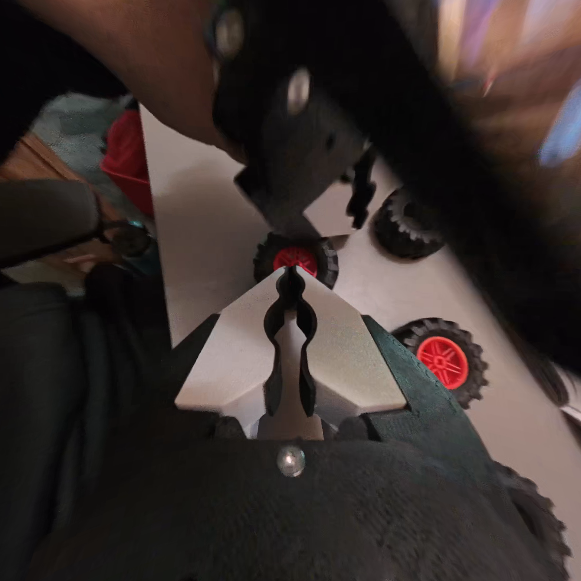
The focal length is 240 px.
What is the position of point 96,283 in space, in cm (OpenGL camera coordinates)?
(-19.6, 0.7, -24.6)

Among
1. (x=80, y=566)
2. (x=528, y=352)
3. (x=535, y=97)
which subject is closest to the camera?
(x=80, y=566)

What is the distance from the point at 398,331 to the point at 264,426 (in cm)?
10.6

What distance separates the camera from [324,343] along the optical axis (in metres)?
0.082

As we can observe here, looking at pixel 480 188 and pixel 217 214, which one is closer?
pixel 480 188

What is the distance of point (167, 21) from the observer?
0.222 ft

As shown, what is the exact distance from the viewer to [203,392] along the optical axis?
0.067m

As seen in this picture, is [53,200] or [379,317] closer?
[379,317]

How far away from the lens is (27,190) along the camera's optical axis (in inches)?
9.31

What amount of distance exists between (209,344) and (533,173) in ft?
0.280

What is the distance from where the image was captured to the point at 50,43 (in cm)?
8.5

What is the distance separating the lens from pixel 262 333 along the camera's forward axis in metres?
0.086

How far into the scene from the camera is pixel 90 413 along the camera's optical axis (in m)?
0.175

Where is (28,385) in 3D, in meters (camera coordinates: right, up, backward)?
(-0.169, -0.061, -0.157)

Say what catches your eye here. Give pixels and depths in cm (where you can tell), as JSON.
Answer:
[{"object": "larger finished wheel", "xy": [441, 361], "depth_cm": 15.2}, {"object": "small wheel", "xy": [295, 259]}]

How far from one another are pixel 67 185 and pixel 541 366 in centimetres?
43.6

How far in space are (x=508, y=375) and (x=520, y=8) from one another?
207 mm

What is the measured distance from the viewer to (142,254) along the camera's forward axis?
0.669m
